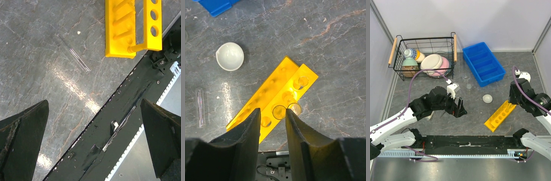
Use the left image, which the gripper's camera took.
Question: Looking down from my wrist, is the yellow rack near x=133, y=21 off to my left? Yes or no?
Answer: no

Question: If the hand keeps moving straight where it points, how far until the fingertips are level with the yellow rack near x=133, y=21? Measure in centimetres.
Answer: 27.4 centimetres

